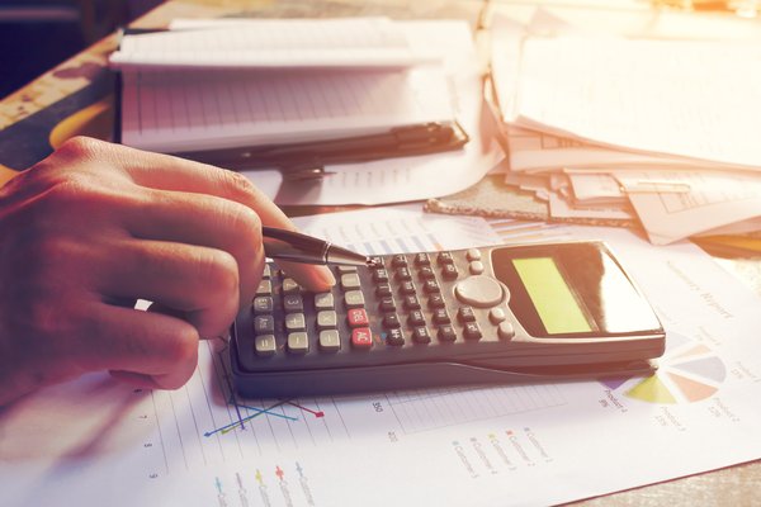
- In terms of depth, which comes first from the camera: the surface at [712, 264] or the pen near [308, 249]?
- The pen near [308, 249]
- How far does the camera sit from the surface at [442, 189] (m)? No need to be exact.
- 0.54 m
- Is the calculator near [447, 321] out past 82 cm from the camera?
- Nope
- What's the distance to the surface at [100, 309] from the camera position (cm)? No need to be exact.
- 38 cm
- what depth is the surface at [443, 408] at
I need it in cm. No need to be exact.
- 41 cm
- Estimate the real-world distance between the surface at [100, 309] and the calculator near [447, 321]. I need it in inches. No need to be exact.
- 5 in
